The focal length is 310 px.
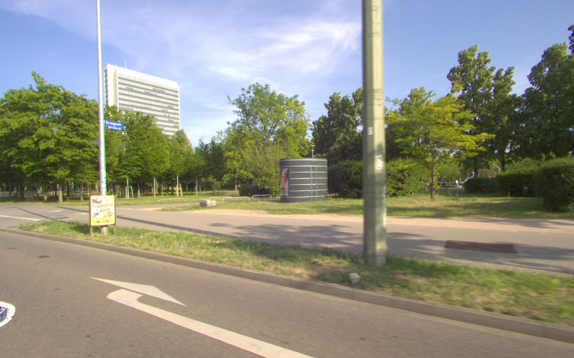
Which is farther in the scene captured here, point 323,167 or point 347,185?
point 347,185

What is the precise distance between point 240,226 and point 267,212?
4.54m

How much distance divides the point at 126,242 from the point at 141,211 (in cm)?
872

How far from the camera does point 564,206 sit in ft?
39.1

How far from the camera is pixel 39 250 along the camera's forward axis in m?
7.26

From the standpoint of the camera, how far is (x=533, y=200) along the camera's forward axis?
59.5 feet

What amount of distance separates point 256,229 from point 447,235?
5.22 m

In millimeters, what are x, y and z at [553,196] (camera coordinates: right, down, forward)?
(10413, 675, 11960)

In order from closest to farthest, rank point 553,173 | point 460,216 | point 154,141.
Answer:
1. point 460,216
2. point 553,173
3. point 154,141

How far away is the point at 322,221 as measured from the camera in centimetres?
1063

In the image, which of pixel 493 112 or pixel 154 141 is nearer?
pixel 493 112

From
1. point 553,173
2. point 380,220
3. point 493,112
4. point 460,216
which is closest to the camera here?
point 380,220

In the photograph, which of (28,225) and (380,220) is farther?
(28,225)

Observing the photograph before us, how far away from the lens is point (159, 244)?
7377 millimetres

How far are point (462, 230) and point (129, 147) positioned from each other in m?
30.8

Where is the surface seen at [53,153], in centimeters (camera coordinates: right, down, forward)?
(-1868, -194, 2443)

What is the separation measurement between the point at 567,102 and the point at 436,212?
897 inches

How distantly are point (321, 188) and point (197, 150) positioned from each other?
23401 mm

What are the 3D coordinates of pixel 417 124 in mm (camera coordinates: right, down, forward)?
(7581, -3020, 17875)

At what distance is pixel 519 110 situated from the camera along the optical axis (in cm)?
3148

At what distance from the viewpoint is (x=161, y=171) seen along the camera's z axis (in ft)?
108

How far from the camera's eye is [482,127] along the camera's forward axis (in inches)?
1185

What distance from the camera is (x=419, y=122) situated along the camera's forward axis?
54.5 ft
